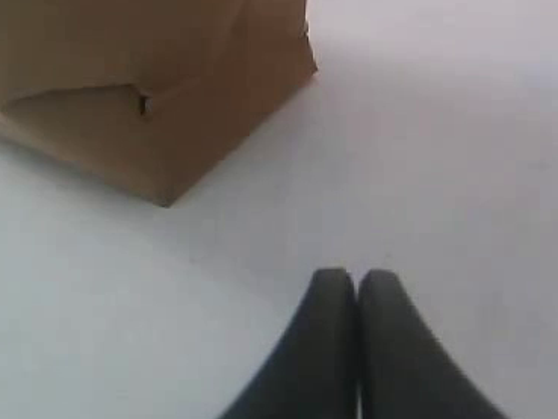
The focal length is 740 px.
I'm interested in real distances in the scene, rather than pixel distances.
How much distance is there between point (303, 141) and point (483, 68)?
0.140 metres

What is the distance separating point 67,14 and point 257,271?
12.9 cm

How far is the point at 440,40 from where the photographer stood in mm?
474

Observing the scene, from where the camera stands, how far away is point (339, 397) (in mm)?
87

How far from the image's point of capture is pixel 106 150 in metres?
0.344

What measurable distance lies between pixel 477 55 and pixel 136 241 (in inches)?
10.01

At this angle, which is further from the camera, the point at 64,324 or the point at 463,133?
the point at 463,133

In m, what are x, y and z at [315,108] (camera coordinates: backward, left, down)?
(-0.410, -0.020, -0.056)

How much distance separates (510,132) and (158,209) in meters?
0.196

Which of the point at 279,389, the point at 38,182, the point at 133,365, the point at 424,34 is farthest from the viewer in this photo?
the point at 424,34

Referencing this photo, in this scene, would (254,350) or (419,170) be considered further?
(419,170)

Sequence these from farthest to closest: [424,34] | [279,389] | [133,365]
[424,34]
[133,365]
[279,389]

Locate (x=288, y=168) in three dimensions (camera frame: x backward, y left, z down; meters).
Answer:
(-0.372, -0.004, -0.020)

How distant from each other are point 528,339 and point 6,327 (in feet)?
0.660

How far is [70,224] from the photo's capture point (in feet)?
1.106

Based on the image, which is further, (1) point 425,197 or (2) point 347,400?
(1) point 425,197

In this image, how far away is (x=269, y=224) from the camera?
342 mm

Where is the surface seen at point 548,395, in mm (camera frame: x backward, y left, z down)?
(-283, -101, 70)

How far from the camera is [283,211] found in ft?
1.144

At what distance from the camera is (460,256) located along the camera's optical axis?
1.091 feet

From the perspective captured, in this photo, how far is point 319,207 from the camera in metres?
0.351

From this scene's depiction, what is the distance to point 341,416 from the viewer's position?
8.8cm

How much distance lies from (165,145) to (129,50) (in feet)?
0.169
